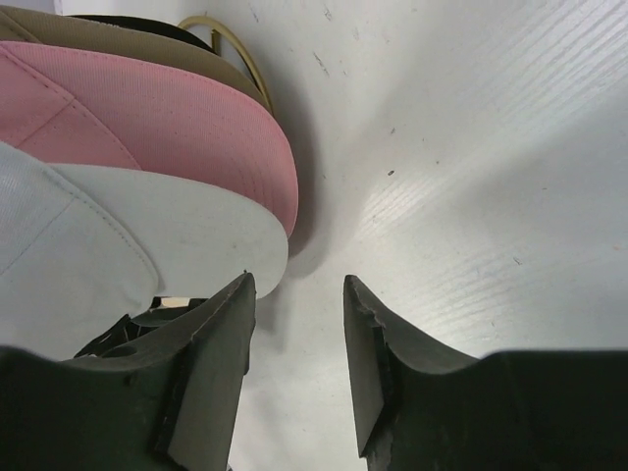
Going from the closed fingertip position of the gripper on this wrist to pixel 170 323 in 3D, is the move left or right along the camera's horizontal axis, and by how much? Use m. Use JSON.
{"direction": "left", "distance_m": 0.029}

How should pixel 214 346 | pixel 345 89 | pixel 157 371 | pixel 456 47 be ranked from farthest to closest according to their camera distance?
pixel 345 89 > pixel 456 47 > pixel 214 346 > pixel 157 371

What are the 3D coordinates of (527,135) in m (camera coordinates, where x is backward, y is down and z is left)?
(-0.148, -0.041, -0.082)

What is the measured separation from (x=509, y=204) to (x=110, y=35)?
0.190 meters

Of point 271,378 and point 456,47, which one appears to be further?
point 271,378

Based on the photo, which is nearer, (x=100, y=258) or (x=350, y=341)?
(x=350, y=341)

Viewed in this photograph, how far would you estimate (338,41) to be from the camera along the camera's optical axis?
192mm

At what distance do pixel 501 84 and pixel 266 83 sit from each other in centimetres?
14.7

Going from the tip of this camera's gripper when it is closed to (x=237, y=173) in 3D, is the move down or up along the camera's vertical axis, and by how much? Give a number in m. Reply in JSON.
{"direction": "up", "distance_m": 0.054}

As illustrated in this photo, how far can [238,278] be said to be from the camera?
0.460 feet

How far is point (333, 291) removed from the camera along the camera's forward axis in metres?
0.289

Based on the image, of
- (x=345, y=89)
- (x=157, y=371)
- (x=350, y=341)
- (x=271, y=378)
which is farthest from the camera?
(x=271, y=378)

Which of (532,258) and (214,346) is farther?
(532,258)

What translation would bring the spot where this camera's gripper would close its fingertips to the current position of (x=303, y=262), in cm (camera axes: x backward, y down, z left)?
(-15.1, 0.0, 0.2)

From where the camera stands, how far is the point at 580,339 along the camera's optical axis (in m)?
0.165

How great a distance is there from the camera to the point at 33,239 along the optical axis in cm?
16.1

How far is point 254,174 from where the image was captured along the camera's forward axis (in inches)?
8.46

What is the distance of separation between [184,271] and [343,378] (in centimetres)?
18.3

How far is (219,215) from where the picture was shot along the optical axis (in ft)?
0.652

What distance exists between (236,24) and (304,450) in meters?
0.473

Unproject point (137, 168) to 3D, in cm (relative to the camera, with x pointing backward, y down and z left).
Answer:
(-19.3, -3.7, 8.9)

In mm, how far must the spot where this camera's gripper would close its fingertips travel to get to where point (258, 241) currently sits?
79

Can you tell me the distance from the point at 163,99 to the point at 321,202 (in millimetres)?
114

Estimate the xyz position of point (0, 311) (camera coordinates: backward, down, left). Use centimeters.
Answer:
(-16.9, 3.1, 14.0)

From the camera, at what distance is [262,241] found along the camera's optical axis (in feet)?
0.735

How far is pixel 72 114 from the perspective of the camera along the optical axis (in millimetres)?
170

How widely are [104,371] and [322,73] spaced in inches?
7.73
